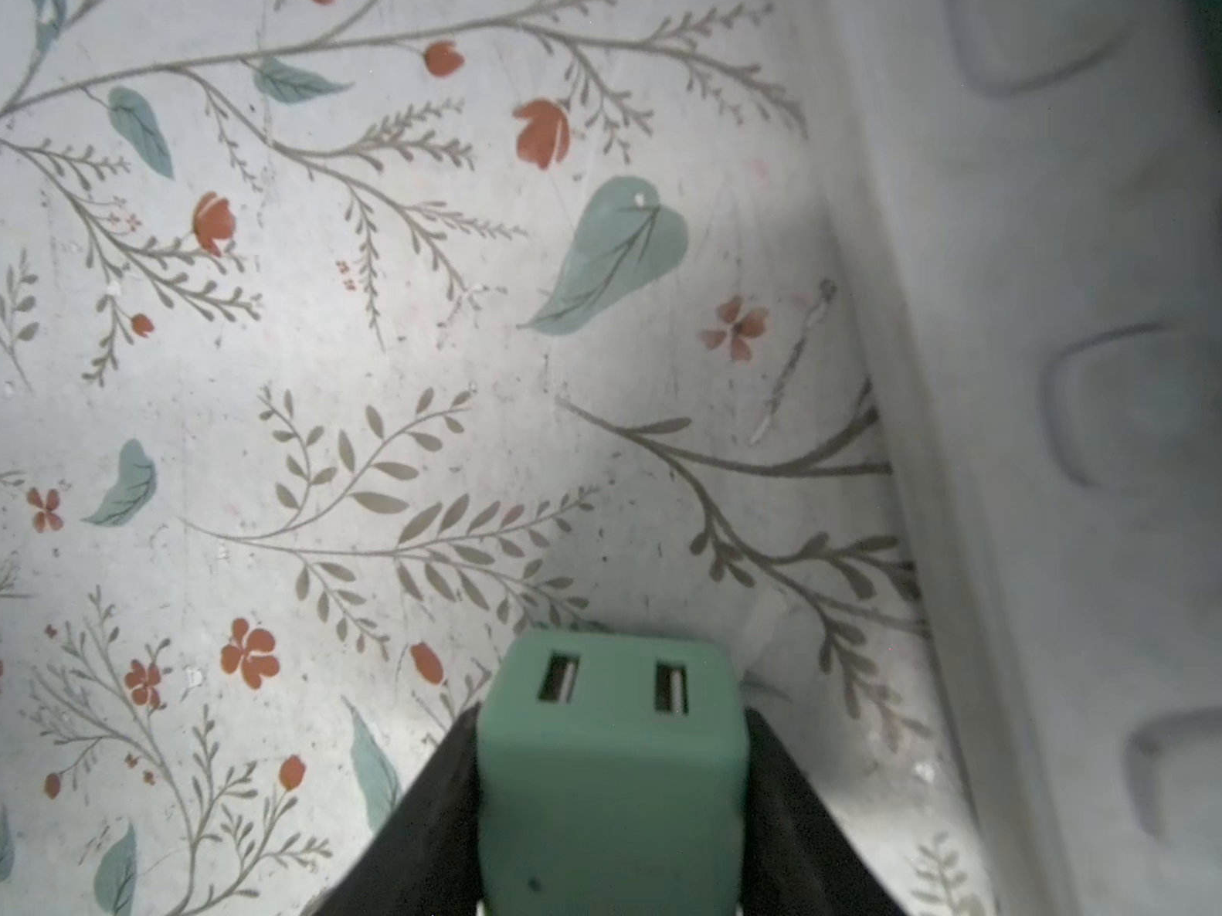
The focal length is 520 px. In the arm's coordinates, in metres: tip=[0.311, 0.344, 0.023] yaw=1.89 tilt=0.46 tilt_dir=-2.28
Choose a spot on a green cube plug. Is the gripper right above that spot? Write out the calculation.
Green cube plug: at (614, 792)
Where the gripper would land: (606, 737)
Offset right in the picture ≈ 0.006 m
Offset up in the picture ≈ 0.005 m, ignoring height (the point only appears below the landing spot because of the viewpoint)
Picture right, in the arm's axes = (cos(yaw), sin(yaw)) = (cos(1.89), sin(1.89)) = (-0.314, 0.949)
Picture up, in the arm's axes = (-sin(yaw), cos(yaw)) = (-0.949, -0.314)
Move = offset right * picture right + offset up * picture up = 0.006 * (-0.314, 0.949) + 0.005 * (-0.949, -0.314) = (-0.007, 0.004) m
Target = tip + move = (0.311, 0.344) + (-0.007, 0.004) = (0.304, 0.348) m
Length of the move = sqrt((-0.007)^2 + 0.004^2) = 0.008 m
Lined up (within 0.02 m)? 0.008 < 0.02, so yes
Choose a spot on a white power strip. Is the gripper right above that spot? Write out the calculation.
White power strip: at (1062, 310)
Where the gripper would land: (606, 737)
Offset right in the picture ≈ 0.057 m
Offset up in the picture ≈ 0.067 m
Picture right, in the arm's axes = (cos(yaw), sin(yaw)) = (cos(1.89), sin(1.89)) = (-0.314, 0.949)
Picture up, in the arm's axes = (-sin(yaw), cos(yaw)) = (-0.949, -0.314)
Move = offset right * picture right + offset up * picture up = 0.057 * (-0.314, 0.949) + 0.067 * (-0.949, -0.314) = (-0.081, 0.033) m
Target = tip + move = (0.311, 0.344) + (-0.081, 0.033) = (0.230, 0.377) m
Length of the move = sqrt((-0.081)^2 + 0.033^2) = 0.087 m
Lined up (within 0.02 m)? 0.087 >= 0.02, so no
